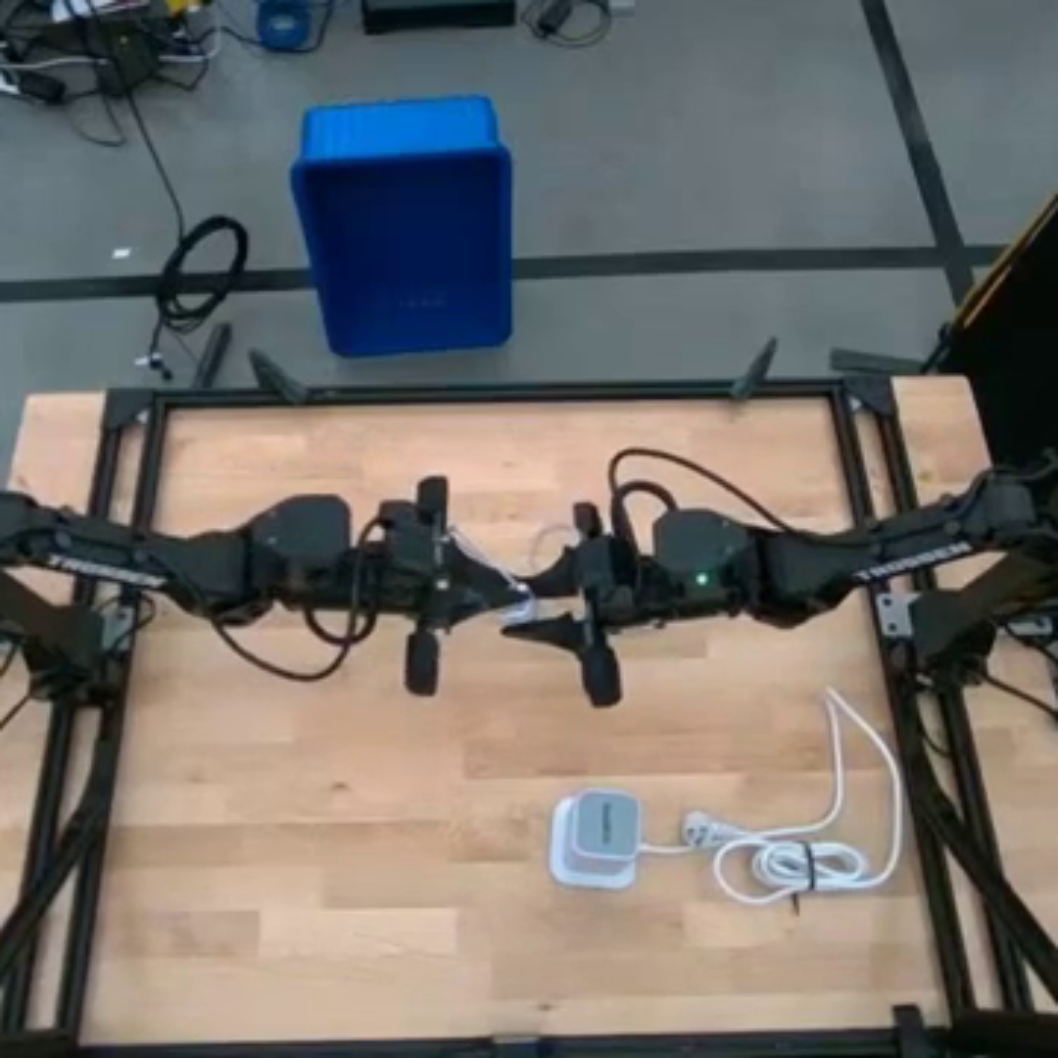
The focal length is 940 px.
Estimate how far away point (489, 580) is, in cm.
82.0
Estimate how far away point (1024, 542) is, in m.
0.693
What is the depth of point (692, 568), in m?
0.737
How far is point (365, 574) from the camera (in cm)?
79.2
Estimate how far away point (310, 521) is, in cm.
72.8
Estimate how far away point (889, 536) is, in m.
0.746
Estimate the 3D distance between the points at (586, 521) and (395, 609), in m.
0.193
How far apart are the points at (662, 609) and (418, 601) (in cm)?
21.3
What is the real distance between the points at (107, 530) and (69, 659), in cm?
22.6
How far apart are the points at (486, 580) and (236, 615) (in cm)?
21.4
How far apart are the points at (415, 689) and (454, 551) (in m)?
0.122
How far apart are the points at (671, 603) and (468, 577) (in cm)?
17.8
